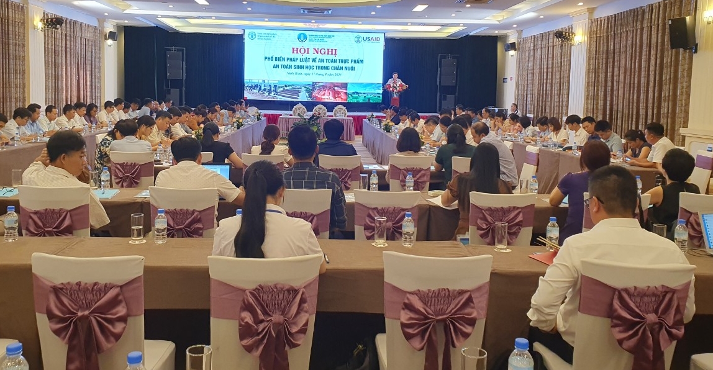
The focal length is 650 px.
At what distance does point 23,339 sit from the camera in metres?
2.59

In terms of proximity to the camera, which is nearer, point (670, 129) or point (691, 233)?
point (691, 233)

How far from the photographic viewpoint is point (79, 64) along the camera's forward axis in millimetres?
14555

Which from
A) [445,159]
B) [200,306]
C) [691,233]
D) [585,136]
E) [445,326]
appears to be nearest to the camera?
[445,326]

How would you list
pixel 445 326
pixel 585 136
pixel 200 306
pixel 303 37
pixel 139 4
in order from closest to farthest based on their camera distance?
pixel 445 326, pixel 200 306, pixel 585 136, pixel 139 4, pixel 303 37

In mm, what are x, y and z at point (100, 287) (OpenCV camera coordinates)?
(-863, 347, 2180)

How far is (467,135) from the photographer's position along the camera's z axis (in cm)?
940

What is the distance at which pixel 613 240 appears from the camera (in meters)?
2.21

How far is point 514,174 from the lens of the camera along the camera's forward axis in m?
6.17

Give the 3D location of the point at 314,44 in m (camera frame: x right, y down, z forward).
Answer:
(-1.14, -3.84, 17.62)

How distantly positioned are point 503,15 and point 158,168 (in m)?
10.7

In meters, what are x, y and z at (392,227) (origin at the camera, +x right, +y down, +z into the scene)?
(0.22, 0.26, 3.90)

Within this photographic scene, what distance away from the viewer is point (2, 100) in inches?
448

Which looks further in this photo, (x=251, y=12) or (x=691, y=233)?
(x=251, y=12)

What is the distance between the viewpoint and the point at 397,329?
2.28 m

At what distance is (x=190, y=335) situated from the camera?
3.21 meters

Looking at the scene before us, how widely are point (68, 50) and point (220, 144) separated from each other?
9240mm

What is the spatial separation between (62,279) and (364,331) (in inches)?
62.4

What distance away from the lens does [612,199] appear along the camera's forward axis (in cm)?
228

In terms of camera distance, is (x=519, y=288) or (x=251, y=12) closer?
(x=519, y=288)

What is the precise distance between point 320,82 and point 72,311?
16.0 metres

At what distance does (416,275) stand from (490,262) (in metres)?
0.27

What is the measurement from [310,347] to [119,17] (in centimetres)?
1497
